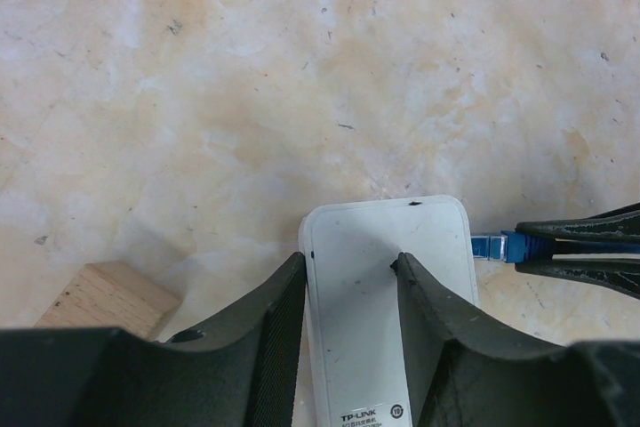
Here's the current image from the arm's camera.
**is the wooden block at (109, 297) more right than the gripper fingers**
no

